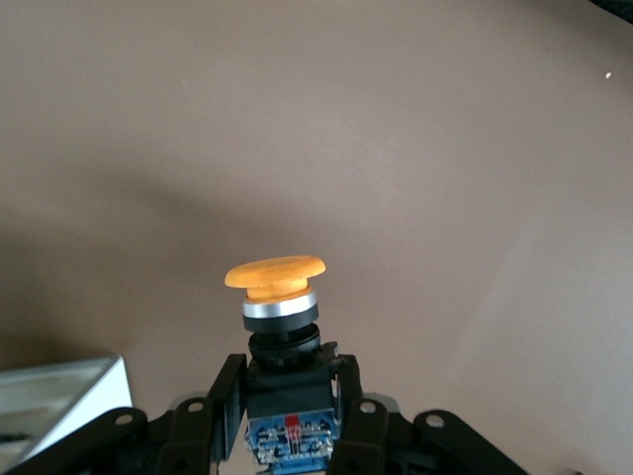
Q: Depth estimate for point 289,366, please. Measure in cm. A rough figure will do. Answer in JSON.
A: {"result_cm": 15}
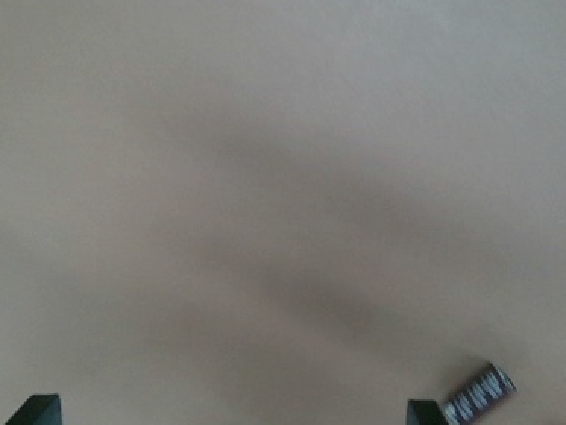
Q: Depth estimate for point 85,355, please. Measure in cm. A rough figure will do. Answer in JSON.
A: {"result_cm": 60}
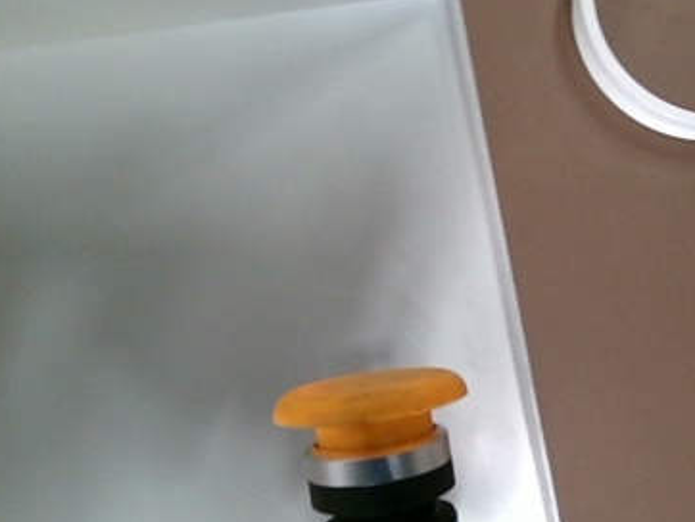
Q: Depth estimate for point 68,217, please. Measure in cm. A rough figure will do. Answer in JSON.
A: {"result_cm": 23}
